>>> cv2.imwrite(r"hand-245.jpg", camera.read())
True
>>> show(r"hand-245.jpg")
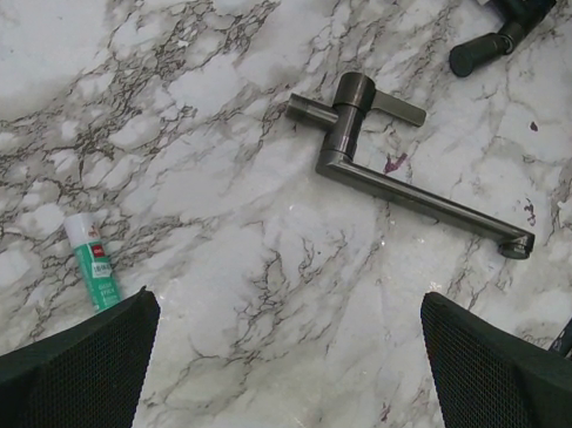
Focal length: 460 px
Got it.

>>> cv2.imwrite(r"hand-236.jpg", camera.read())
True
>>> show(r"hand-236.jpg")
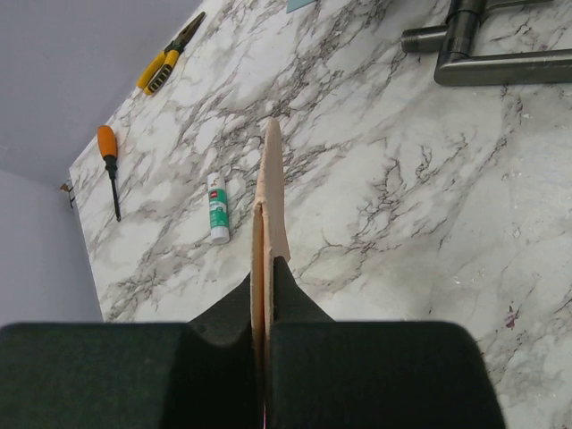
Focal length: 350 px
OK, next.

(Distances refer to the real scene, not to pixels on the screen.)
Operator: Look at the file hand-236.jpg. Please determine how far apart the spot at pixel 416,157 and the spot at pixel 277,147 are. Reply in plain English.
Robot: The estimated distance from the spot at pixel 277,147 to the spot at pixel 416,157 is 7.4 inches.
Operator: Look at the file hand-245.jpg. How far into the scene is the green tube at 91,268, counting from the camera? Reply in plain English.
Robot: Measured from the camera, the green tube at 91,268 is 12.5 inches away.
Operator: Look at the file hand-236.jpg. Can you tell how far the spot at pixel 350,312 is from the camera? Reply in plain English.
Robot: The camera is separated from the spot at pixel 350,312 by 11.3 inches.
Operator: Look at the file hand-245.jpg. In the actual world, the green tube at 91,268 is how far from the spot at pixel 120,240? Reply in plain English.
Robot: As the crow flies, the green tube at 91,268 to the spot at pixel 120,240 is 1.3 inches.
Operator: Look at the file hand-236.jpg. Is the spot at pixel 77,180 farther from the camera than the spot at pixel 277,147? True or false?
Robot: true
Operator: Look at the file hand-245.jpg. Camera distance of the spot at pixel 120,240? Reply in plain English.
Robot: The spot at pixel 120,240 is at a depth of 13.6 inches.
